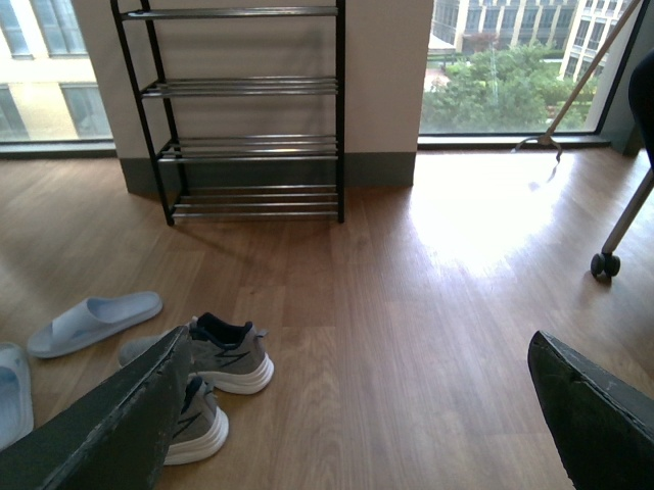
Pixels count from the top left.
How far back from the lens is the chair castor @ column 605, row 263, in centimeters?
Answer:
94.8 centimeters.
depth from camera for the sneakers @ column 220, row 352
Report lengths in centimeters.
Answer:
65.3 centimeters.
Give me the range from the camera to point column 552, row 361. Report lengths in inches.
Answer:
3.4 inches.
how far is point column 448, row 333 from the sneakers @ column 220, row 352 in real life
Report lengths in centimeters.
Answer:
45.4 centimeters.
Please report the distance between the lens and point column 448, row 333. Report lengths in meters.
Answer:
0.829 meters.
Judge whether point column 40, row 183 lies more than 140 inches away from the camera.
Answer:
Nope.
